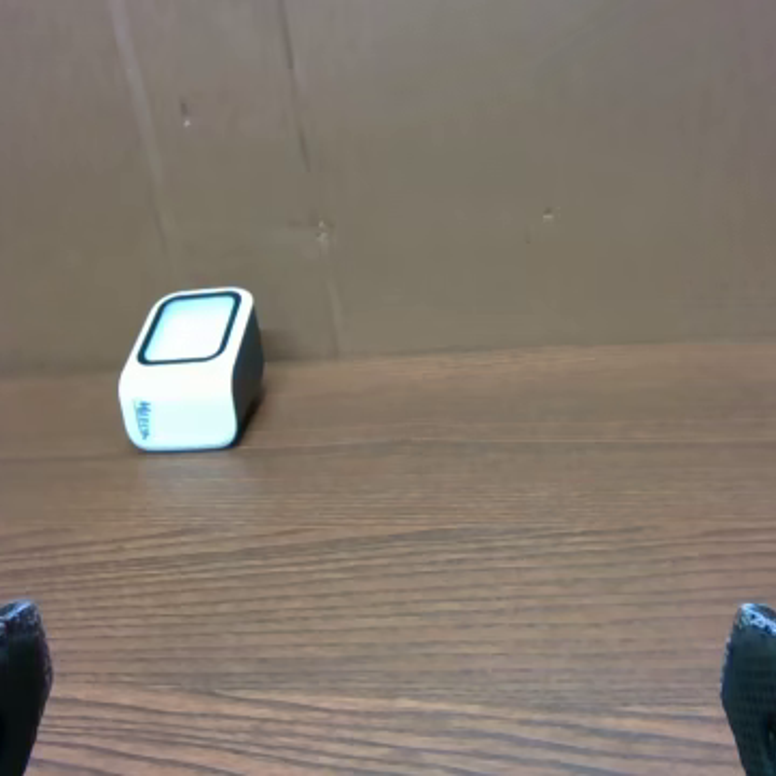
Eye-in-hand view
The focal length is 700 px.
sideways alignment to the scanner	Left by 14.1 centimeters
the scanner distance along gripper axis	39.7 centimeters
